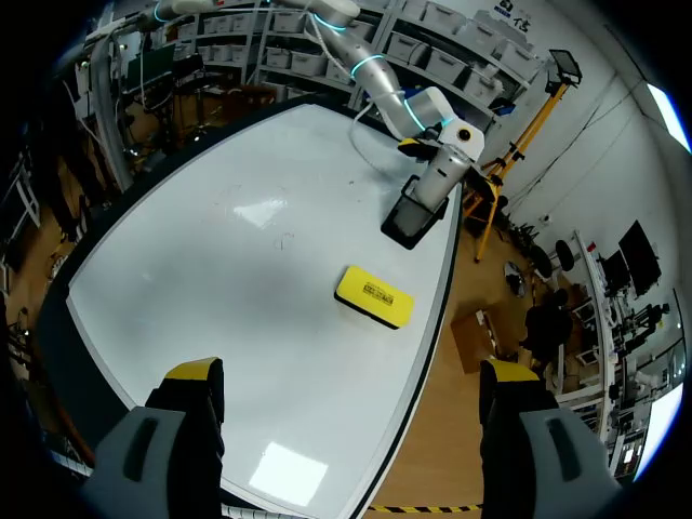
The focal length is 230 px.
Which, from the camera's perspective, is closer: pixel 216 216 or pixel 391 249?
pixel 216 216

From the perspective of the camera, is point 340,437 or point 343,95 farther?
point 343,95

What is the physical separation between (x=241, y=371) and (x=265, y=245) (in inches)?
7.31

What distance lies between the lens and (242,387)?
0.728 feet

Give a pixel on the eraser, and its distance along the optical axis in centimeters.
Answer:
(375,297), 31.4 centimeters

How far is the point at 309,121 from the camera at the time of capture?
563 millimetres

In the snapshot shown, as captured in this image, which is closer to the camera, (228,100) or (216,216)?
(216,216)

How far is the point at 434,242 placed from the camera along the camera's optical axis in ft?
1.454

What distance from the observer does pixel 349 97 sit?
172.1cm

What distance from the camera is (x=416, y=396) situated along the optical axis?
27.7cm

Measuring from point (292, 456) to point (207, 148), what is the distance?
0.600m

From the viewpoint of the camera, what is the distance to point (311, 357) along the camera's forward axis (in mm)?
268

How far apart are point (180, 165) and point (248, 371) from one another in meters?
0.439

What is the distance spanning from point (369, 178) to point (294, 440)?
0.502 metres

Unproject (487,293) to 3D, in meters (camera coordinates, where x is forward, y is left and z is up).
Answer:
(1.560, -1.064, -0.228)

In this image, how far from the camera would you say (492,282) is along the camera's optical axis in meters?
1.649

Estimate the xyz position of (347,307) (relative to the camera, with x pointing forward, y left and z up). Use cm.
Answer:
(31.8, 0.6, -6.1)

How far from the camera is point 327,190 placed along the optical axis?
42.9cm
